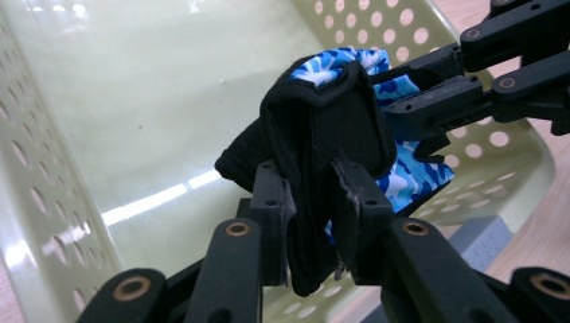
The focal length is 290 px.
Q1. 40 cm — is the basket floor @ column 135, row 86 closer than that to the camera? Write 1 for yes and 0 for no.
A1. 1

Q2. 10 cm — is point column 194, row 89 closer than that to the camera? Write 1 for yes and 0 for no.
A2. 0

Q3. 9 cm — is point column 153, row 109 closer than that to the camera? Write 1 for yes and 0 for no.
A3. 0

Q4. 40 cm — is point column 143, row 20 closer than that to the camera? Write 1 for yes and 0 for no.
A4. 1

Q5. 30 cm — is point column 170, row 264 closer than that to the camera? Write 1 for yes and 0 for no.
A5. 1

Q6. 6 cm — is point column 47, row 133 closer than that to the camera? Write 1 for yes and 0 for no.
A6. 0

